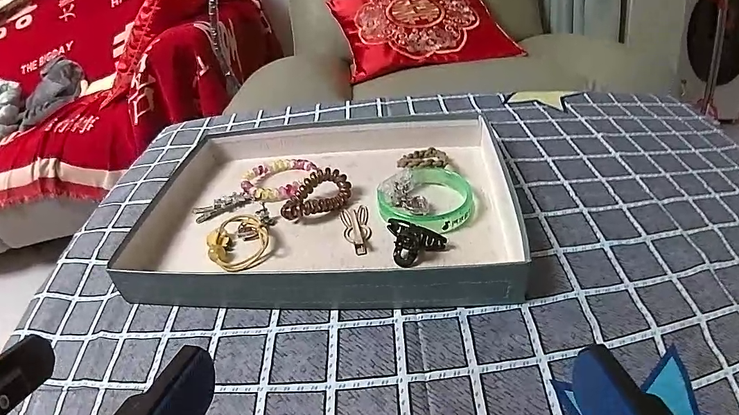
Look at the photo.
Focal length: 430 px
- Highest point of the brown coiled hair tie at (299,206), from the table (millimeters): 26
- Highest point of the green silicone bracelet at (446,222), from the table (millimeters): 16
